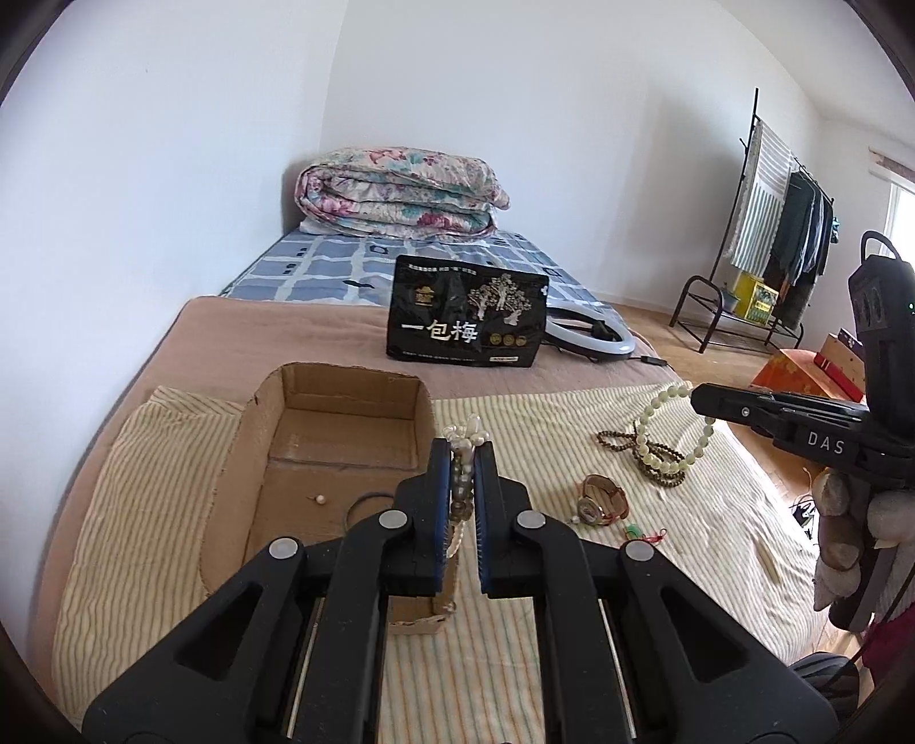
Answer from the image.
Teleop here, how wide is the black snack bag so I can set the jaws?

148 mm.

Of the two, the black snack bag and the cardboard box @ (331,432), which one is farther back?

The black snack bag.

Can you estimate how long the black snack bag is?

234 mm.

